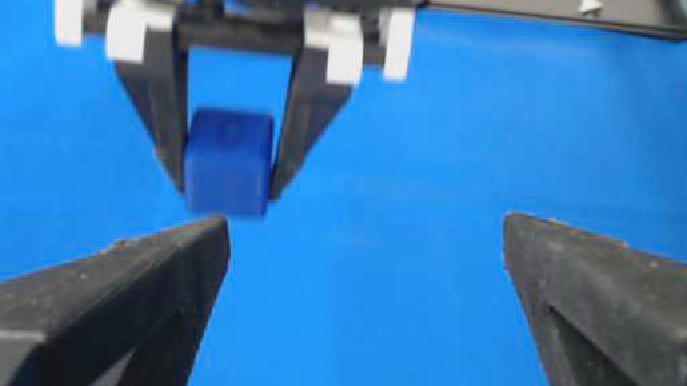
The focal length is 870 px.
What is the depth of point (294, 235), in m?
0.55
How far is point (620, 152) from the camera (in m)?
0.66
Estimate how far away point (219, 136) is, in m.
0.34
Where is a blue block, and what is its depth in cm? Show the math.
Location: (230, 144)
Endpoints: (184, 160), (269, 164)
Size in the image = sqrt((269 - 184)^2 + (164 - 160)^2) = 85 px
Real size: about 3.2 cm
Depth = focal length * real size / size in the image = 870 * 3.2 / 85 = 32.8 cm
